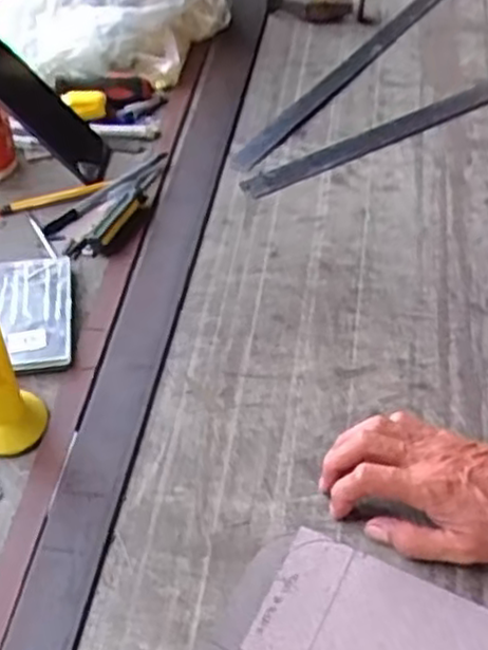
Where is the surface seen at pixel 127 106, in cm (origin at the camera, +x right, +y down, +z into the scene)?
(-13.3, -24.2, 88.3)

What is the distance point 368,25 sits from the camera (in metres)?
1.029

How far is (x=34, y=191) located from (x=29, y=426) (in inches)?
12.13

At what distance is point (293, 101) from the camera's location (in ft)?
2.981

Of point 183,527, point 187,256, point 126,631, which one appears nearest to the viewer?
point 126,631

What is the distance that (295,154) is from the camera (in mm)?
831

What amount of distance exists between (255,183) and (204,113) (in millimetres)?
134

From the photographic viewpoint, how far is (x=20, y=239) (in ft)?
2.418

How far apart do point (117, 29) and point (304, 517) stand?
0.630 meters

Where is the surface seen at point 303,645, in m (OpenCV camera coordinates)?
(0.037, 0.197, 0.459)

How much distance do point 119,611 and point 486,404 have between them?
1.039ft

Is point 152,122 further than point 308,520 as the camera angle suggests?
Yes

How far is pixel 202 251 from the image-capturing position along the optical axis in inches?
28.49

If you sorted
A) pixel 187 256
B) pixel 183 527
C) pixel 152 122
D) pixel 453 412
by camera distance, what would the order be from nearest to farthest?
1. pixel 183 527
2. pixel 453 412
3. pixel 187 256
4. pixel 152 122

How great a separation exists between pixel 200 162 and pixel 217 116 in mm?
85

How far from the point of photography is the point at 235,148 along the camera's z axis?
2.772 feet

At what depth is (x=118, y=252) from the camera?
28.28 inches

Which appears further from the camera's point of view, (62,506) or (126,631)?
(62,506)

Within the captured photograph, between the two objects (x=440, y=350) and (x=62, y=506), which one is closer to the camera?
(x=62, y=506)

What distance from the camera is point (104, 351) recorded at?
62.7 centimetres

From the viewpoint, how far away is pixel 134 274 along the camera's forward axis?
0.695 m

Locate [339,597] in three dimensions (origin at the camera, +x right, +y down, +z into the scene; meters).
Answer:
(0.061, 0.174, 0.480)

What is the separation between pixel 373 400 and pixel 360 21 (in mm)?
614
